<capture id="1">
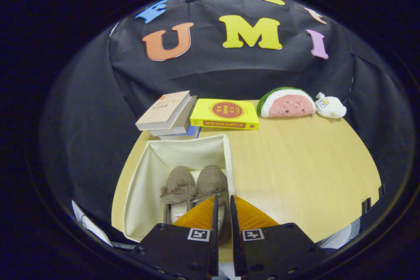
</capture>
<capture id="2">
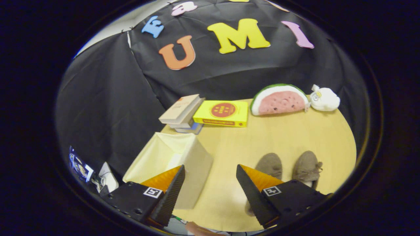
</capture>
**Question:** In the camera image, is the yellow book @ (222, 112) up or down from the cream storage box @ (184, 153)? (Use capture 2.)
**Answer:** Up

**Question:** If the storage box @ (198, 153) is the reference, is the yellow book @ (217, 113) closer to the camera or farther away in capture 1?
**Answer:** Farther

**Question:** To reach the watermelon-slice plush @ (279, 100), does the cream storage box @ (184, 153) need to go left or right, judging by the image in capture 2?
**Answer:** Right

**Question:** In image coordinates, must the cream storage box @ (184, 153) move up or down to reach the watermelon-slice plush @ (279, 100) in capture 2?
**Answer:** Up

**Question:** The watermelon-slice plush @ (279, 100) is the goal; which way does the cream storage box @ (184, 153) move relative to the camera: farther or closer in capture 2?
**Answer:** Farther

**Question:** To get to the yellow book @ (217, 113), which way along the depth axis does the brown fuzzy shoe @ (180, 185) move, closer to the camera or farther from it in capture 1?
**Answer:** Farther

